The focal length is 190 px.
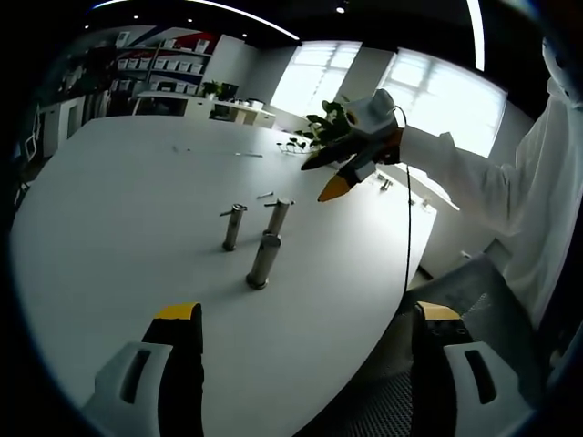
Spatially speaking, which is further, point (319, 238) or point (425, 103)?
point (425, 103)

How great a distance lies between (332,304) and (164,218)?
0.257m

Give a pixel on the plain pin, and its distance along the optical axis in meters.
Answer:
[263, 261], 0.187 meters

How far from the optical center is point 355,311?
23.2 cm

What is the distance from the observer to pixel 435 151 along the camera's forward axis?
0.785 ft

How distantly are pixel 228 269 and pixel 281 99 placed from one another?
434.6 cm

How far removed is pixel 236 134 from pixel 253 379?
0.863 metres

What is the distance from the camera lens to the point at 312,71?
2.937 metres

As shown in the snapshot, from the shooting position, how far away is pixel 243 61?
3756 mm

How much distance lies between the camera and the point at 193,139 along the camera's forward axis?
1.700 ft

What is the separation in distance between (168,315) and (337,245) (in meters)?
0.306

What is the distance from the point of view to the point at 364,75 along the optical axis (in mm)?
2207

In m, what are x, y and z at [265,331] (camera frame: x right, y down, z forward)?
(-0.037, 0.108, 0.167)

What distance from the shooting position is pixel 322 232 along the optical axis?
366 mm

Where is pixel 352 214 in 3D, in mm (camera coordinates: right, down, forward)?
(130, -22, 505)

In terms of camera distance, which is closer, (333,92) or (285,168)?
(285,168)

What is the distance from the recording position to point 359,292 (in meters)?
0.267

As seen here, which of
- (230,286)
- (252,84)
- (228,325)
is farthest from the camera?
(252,84)
